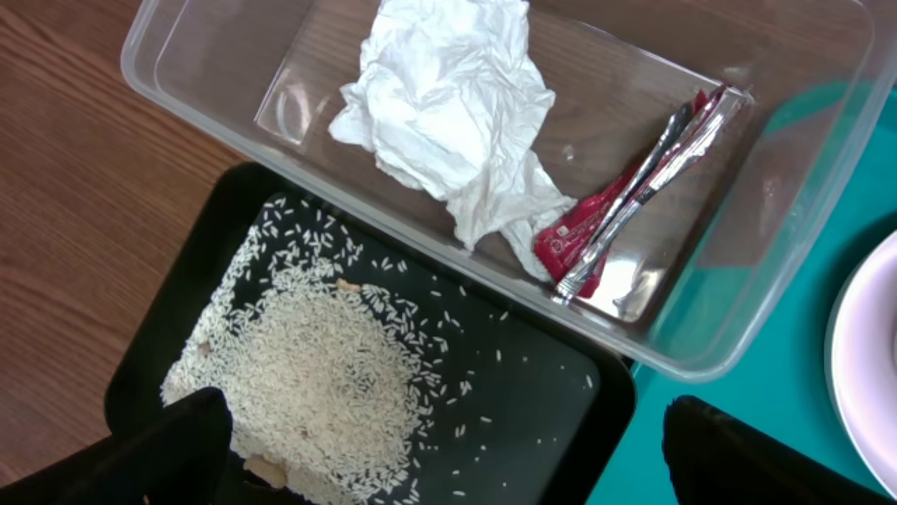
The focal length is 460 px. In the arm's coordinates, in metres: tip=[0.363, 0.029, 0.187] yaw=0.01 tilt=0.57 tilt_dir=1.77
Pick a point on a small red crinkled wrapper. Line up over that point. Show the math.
Small red crinkled wrapper: pixel (565, 240)
Going straight down, the gripper lands at: (484, 338)
Gap right in the picture ~ 0.048 m
Gap up in the picture ~ 0.059 m
Picture right, in the arm's axes = (cos(yaw), sin(yaw)) = (cos(0.01), sin(0.01)) = (1.000, 0.010)
Picture up, in the arm's axes = (-sin(yaw), cos(yaw)) = (-0.010, 1.000)
Move = gap right * picture right + gap up * picture up = 0.048 * (1.000, 0.010) + 0.059 * (-0.010, 1.000) = (0.047, 0.059) m
Goal = tip + move = (0.363, 0.029) + (0.047, 0.059) = (0.410, 0.088) m
Distance to move = sqrt(0.047**2 + 0.059**2) = 0.075 m
Lined up before moving (within 0.02 m)? 0.075 >= 0.02, so no
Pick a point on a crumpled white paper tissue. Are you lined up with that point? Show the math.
Crumpled white paper tissue: pixel (442, 104)
Going straight down, the gripper lands at: (484, 338)
Gap right in the picture ~ -0.024 m
Gap up in the picture ~ 0.138 m
Picture right, in the arm's axes = (cos(yaw), sin(yaw)) = (cos(0.01), sin(0.01)) = (1.000, 0.010)
Picture up, in the arm's axes = (-sin(yaw), cos(yaw)) = (-0.010, 1.000)
Move = gap right * picture right + gap up * picture up = -0.024 * (1.000, 0.010) + 0.138 * (-0.010, 1.000) = (-0.025, 0.138) m
Goal = tip + move = (0.363, 0.029) + (-0.025, 0.138) = (0.338, 0.167) m
Distance to move = sqrt((-0.025)**2 + 0.138**2) = 0.140 m
Lined up (within 0.02 m)? 0.140 >= 0.02, so no
